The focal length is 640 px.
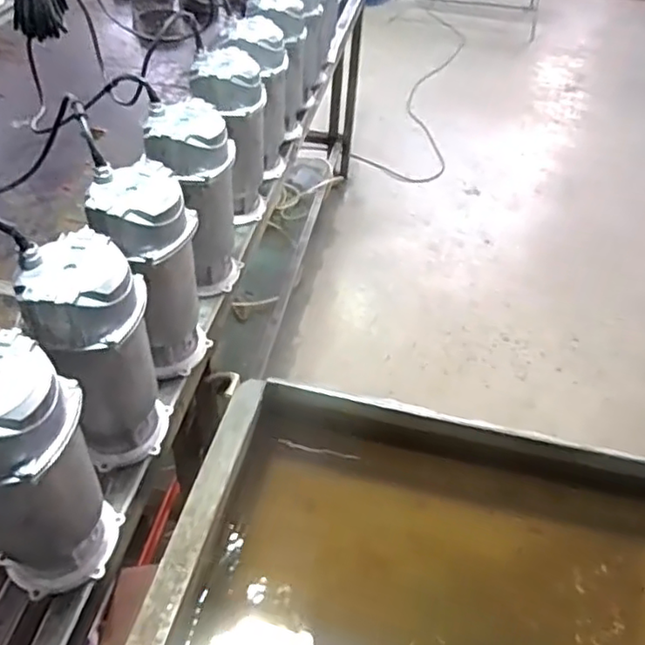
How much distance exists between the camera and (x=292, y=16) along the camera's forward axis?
1322 mm

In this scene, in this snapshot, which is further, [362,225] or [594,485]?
[362,225]

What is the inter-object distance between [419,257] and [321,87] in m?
0.950

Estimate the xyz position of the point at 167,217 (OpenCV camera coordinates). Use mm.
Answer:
(-194, -131, 798)

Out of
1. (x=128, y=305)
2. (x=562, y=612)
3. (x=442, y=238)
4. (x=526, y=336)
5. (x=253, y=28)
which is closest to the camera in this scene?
(x=128, y=305)

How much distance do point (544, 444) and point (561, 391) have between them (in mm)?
1238

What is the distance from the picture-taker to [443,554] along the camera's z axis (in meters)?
0.970

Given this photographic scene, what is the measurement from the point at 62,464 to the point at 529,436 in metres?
0.680

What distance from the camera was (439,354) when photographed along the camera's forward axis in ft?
7.042

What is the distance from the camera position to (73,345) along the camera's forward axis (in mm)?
683

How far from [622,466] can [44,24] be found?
3.775 ft

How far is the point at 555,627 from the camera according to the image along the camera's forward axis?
0.909 metres

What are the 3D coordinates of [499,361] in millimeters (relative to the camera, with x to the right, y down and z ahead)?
(594, 131, 2145)

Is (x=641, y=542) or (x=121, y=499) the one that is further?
(x=641, y=542)

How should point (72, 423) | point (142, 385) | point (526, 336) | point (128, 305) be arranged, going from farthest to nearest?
point (526, 336), point (142, 385), point (128, 305), point (72, 423)

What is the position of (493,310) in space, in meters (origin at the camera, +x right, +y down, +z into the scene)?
(0.614, -0.042, 2.287)

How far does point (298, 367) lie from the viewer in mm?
2122

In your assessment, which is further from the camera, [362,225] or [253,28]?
[362,225]

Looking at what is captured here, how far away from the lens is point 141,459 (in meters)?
0.852

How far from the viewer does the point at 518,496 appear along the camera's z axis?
40.13 inches

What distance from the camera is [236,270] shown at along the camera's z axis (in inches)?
45.40

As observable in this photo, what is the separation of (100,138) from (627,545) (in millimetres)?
1341

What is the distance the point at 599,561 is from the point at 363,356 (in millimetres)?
1231
